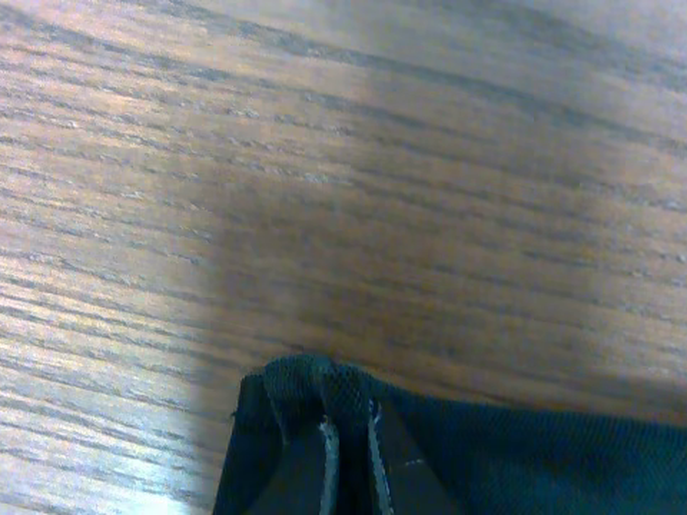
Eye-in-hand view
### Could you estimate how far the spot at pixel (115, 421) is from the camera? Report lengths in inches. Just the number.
4.1

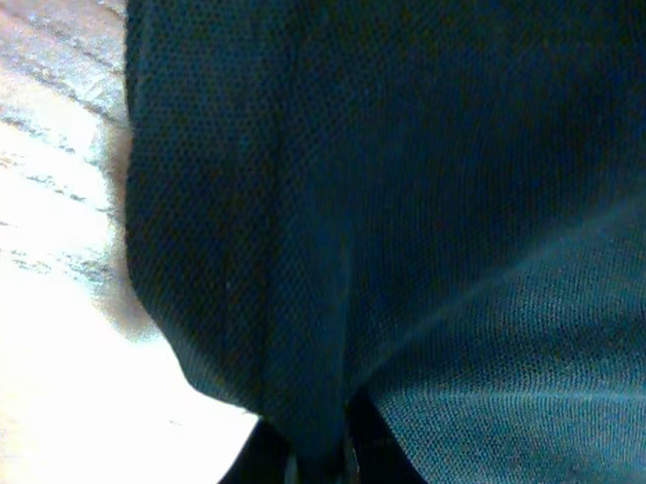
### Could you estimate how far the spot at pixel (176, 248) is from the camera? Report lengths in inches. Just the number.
3.0

